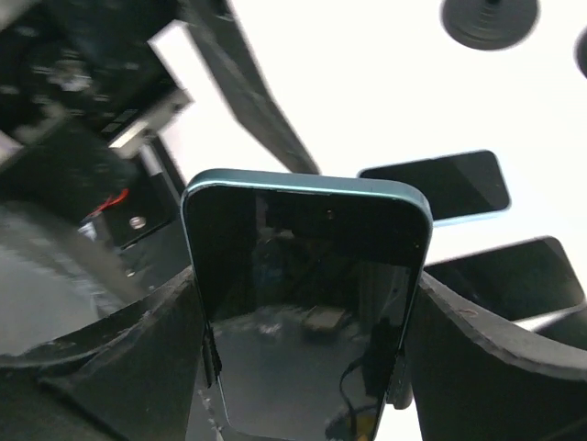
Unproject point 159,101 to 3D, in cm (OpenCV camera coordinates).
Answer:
(-6.8, -6.0, 20.3)

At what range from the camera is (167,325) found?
10.2 cm

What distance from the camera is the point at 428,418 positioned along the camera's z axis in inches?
4.36

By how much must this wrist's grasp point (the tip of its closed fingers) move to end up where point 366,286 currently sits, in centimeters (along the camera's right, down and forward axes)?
(1.7, 0.1, -2.8)

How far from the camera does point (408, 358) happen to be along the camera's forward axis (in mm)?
129

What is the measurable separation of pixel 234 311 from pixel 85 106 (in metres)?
0.118

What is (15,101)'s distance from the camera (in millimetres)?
161

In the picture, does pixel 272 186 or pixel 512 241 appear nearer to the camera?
pixel 272 186

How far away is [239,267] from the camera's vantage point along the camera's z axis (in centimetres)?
12.5

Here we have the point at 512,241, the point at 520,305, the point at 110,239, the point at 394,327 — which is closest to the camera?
the point at 394,327

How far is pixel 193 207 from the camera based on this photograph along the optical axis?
11.3 cm

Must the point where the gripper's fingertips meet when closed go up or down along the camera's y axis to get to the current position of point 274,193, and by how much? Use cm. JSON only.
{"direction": "up", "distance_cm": 2.6}

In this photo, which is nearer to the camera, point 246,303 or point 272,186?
point 272,186

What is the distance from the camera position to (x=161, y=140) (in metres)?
0.482

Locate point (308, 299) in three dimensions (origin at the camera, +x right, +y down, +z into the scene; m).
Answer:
(0.005, 0.025, 0.127)

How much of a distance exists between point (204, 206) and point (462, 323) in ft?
0.240

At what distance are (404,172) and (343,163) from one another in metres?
0.067

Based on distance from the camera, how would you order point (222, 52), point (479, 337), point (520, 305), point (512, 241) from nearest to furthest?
point (479, 337) < point (222, 52) < point (520, 305) < point (512, 241)

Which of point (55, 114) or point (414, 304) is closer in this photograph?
point (414, 304)

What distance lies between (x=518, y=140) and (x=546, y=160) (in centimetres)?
3.5

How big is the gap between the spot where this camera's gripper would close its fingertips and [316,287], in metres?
0.025

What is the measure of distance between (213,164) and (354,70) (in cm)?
20.4

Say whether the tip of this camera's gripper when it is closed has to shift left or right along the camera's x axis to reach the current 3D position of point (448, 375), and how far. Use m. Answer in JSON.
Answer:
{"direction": "right", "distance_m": 0.033}

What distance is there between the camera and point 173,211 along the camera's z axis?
44.9 centimetres

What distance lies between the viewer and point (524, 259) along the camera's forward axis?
14.31 inches

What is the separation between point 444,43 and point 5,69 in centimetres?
46.1

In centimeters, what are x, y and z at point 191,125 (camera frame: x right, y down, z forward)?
(-12.3, -11.4, 48.3)
